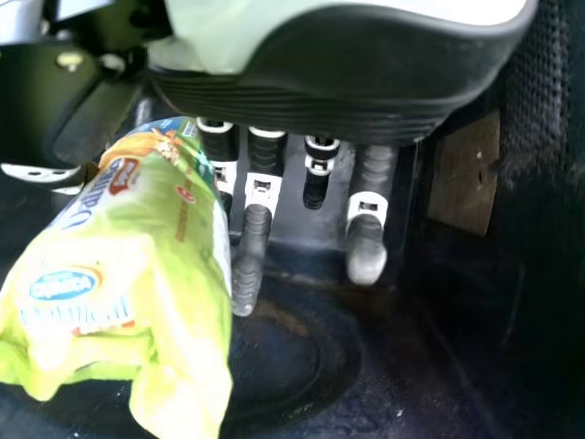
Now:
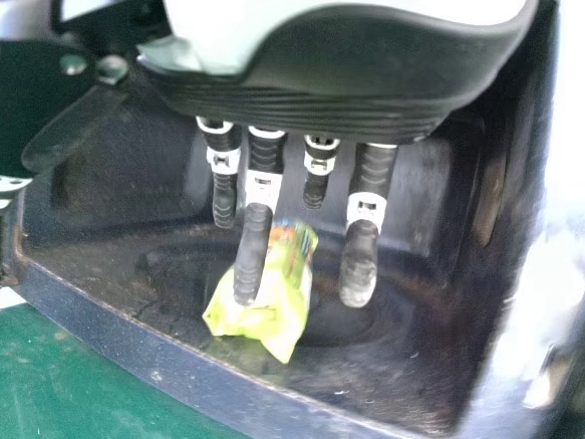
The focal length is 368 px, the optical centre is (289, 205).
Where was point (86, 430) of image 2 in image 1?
out of view
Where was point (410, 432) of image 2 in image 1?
out of view
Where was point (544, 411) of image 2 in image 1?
out of view
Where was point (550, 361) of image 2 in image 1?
out of view
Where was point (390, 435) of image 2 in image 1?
out of view
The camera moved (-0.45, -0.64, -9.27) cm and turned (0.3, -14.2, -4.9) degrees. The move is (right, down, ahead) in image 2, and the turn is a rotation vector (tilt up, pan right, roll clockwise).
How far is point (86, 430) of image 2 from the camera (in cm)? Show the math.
Same point in image 1: out of view, so can't triangulate
Estimated depth ≈ 14.8 cm
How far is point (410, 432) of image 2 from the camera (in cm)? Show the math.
Same point in image 1: out of view, so can't triangulate
Estimated depth ≈ 13.4 cm
